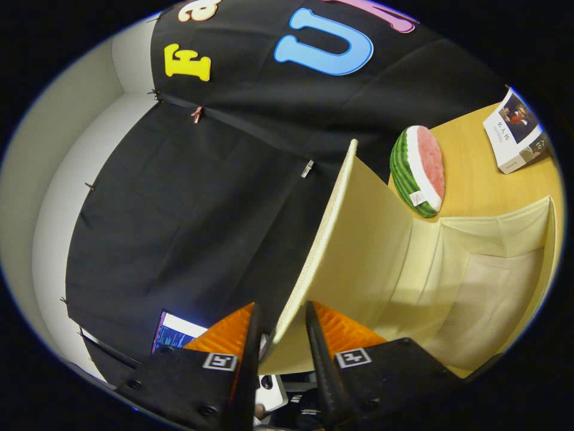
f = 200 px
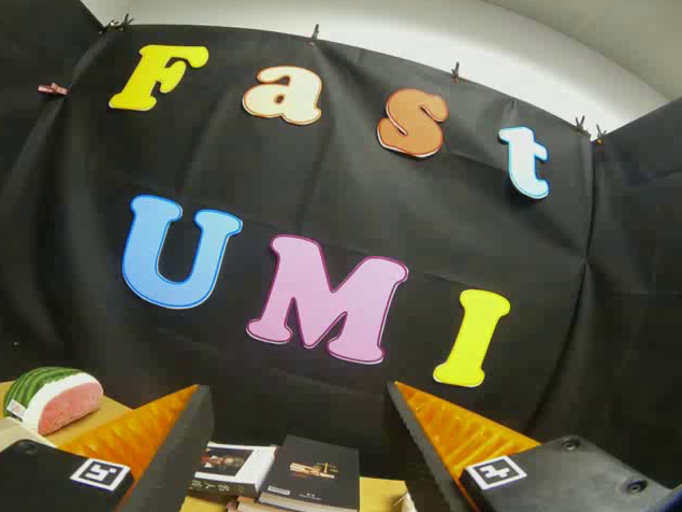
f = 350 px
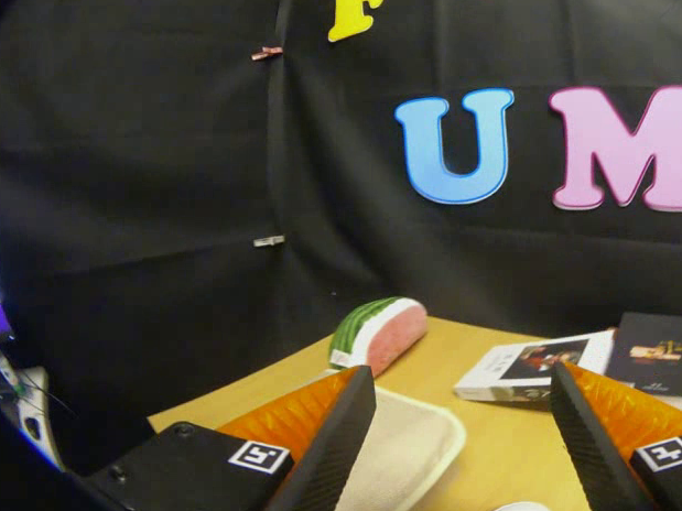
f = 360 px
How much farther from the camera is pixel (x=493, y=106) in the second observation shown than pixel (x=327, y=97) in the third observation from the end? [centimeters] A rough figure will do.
43 centimetres.
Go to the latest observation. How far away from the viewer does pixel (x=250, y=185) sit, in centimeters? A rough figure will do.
Approximately 124 centimetres.
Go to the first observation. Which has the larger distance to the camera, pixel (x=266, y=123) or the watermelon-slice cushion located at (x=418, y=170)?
Pixel (x=266, y=123).
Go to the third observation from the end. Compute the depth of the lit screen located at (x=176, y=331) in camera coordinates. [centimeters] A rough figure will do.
Approximately 56 centimetres.
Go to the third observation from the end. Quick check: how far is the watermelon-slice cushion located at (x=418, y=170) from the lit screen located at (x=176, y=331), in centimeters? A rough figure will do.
Approximately 102 centimetres.
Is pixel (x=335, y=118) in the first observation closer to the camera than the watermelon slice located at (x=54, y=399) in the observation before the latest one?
Nope.
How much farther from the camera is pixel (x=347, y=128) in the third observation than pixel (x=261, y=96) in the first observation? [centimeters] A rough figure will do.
30 centimetres.
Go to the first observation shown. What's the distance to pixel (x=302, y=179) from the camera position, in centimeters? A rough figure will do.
Approximately 100 centimetres.
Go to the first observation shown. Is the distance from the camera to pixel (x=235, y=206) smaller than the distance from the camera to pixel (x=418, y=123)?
Nope.
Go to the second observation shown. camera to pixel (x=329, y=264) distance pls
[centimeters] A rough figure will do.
Approximately 89 centimetres.
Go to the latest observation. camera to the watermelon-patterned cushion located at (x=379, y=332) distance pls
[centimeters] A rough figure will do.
Approximately 72 centimetres.
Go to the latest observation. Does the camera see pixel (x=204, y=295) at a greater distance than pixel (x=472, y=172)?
Yep.
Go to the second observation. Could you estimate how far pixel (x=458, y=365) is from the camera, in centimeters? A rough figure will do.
Approximately 90 centimetres.
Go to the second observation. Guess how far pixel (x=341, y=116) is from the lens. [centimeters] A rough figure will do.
Approximately 96 centimetres.
